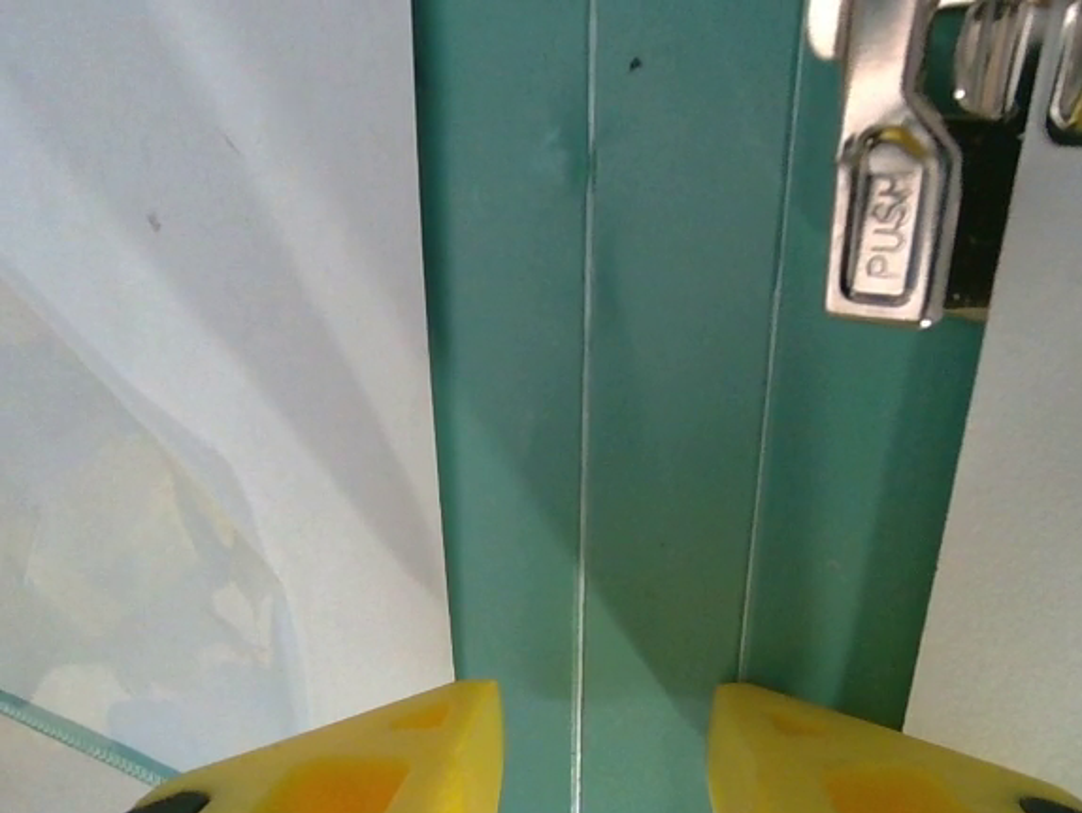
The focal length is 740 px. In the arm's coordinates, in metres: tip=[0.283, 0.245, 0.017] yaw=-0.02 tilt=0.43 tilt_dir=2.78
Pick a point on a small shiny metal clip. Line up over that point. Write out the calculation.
Small shiny metal clip: pixel (886, 208)
Spot straight below the gripper: (613, 713)
Gap right in the image ~ 0.026 m
Gap up in the image ~ 0.062 m
Image right, in the arm's axes = (cos(yaw), sin(yaw)) = (cos(-0.02), sin(-0.02)) = (1.000, -0.020)
Image up, in the arm's axes = (-sin(yaw), cos(yaw)) = (0.020, 1.000)
Move = gap right * image right + gap up * image up = 0.026 * (1.000, -0.020) + 0.062 * (0.020, 1.000) = (0.027, 0.061) m
Target = tip + move = (0.283, 0.245) + (0.027, 0.061) = (0.310, 0.306) m
Length of the move = sqrt(0.027**2 + 0.061**2) = 0.067 m
Lined up before the move (within 0.02 m)? 0.067 >= 0.02, so no
